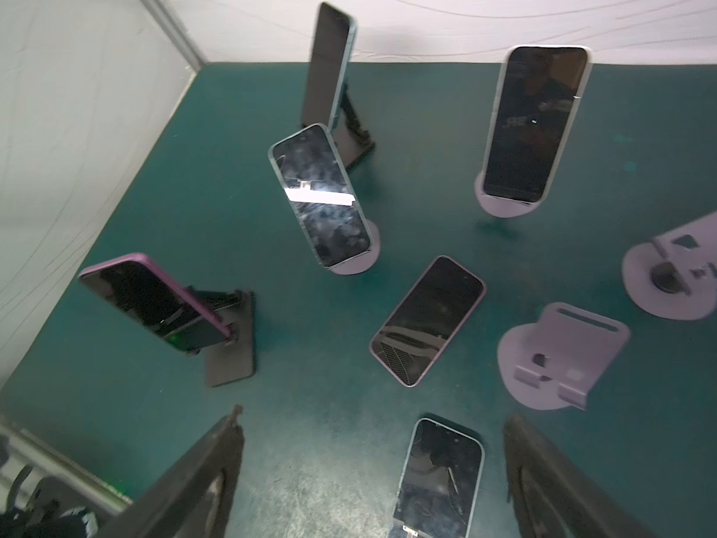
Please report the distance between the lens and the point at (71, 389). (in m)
Around 0.475 meters
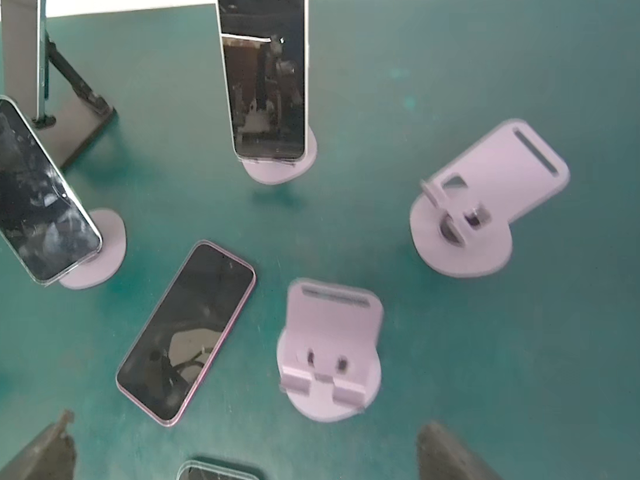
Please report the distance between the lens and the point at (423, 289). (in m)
Around 0.372 meters
